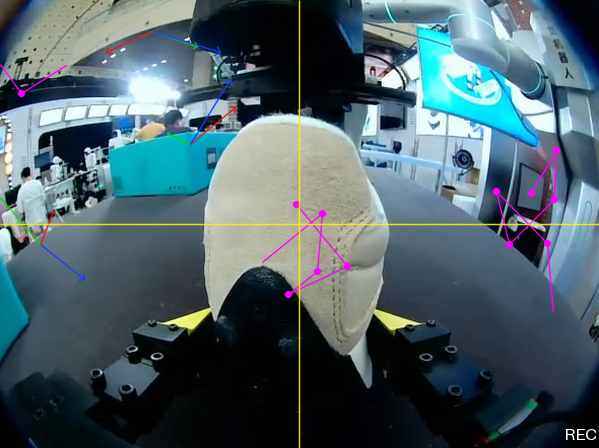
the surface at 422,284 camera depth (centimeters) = 17.4
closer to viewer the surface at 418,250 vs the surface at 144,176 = surface at 418,250
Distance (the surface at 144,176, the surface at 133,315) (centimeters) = 43.4
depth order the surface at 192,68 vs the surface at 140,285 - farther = surface at 192,68
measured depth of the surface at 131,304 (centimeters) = 12.8
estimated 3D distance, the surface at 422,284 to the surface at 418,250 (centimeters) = 7.1
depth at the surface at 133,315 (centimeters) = 11.8
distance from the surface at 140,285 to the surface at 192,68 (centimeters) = 775.6
